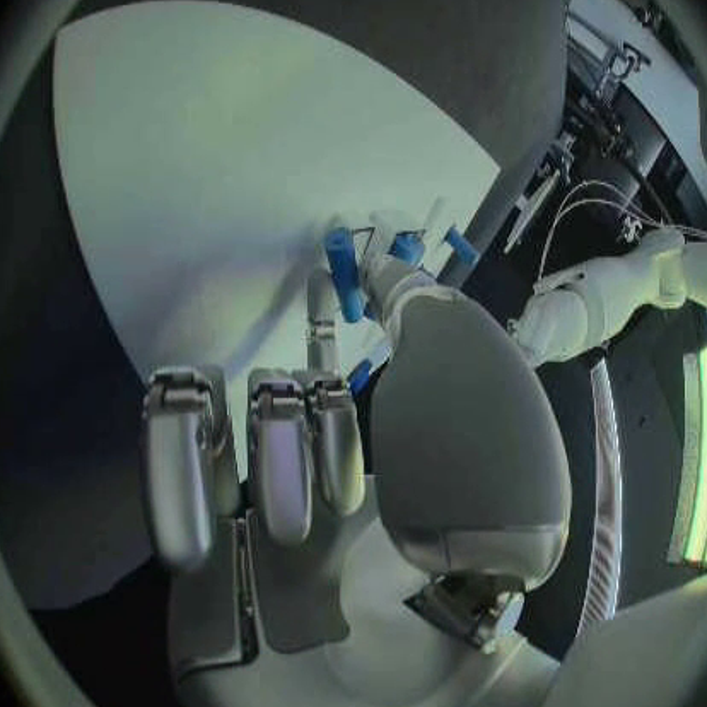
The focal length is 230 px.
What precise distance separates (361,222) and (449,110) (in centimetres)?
9.2

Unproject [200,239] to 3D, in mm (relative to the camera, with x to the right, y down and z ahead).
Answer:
(-59, -34, 73)

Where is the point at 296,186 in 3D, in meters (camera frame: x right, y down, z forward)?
(-0.026, -0.058, 0.089)

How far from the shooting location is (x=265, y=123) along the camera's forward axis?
6.2 centimetres

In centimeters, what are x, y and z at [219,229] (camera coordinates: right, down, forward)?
(-5.3, -3.8, 7.6)

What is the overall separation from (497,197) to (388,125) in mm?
355

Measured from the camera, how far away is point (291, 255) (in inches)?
4.48

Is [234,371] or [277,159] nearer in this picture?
[277,159]

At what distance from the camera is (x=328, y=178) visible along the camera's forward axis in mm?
97

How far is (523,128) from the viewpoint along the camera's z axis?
209 mm

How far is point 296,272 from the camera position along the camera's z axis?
12.5cm

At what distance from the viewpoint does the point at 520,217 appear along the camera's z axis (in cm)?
114.2

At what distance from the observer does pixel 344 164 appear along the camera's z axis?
97 mm

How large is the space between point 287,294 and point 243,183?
0.211ft

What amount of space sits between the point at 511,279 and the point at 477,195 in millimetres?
1618

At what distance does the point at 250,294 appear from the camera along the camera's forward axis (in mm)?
110

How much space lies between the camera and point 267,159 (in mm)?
72

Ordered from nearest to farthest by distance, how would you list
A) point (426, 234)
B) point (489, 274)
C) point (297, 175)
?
point (297, 175) < point (426, 234) < point (489, 274)

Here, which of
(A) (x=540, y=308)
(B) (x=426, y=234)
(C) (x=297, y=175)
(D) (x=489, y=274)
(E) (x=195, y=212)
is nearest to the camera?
(E) (x=195, y=212)

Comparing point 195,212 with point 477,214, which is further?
point 477,214

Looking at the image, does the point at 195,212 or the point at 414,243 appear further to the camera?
the point at 414,243

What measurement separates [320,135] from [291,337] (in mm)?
110

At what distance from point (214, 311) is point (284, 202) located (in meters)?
0.05
